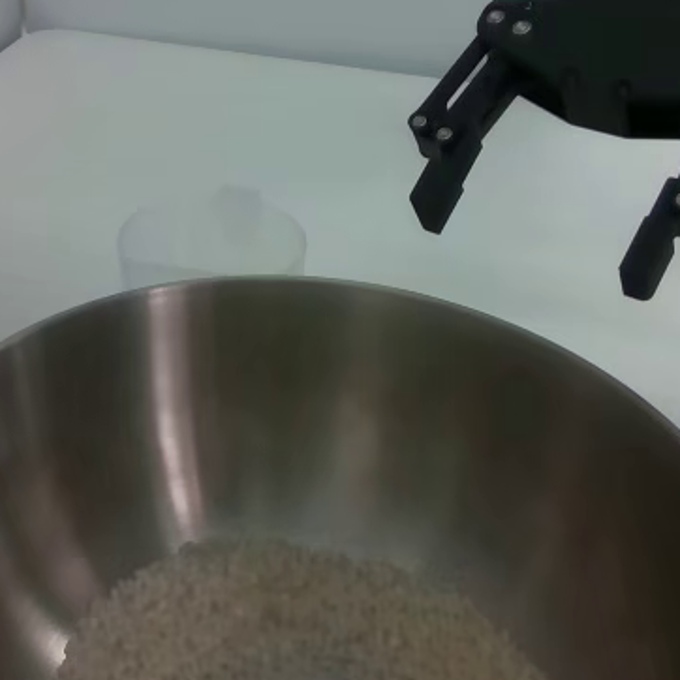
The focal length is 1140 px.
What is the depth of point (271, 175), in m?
0.649
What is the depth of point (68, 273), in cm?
55.3
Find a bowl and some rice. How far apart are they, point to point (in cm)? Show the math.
Bowl: at (359, 419), depth ≈ 38.9 cm
Rice: at (233, 639), depth ≈ 35.9 cm
Offset across the image ≈ 7.8 cm
Depth offset = 38.9 - 35.9 = 3.0 cm
Total distance = √(offset across the image² + depth offset²) = √(7.8² + 3.0²) = 8.4 cm
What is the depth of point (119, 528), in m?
0.375
